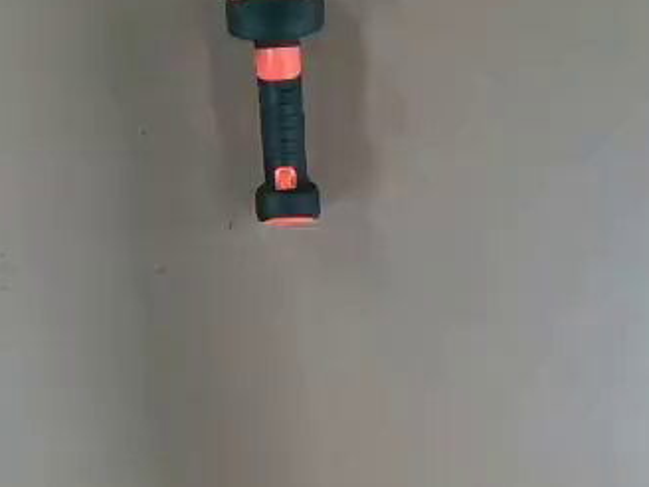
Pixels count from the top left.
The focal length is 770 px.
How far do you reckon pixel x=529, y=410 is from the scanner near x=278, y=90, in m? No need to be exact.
That's roughly 0.34 m.
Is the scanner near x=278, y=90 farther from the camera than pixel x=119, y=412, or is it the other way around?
Pixel x=119, y=412, it's more distant.
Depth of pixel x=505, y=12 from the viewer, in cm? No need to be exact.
61 cm or so.
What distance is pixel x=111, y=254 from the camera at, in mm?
Somewhere near 627 mm.
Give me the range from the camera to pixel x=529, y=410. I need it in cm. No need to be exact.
It's 65 cm away.
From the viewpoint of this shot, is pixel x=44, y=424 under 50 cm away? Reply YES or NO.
NO.
